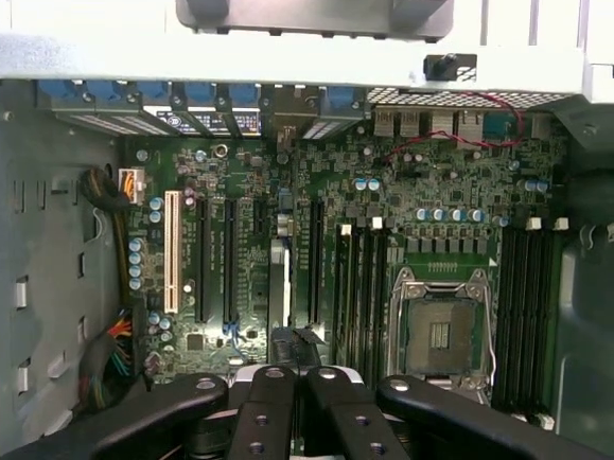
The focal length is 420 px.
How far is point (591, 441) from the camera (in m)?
0.284
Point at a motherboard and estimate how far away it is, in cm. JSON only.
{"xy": [357, 236], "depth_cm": 30.0}
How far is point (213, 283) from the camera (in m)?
0.304
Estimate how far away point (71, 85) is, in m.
0.182
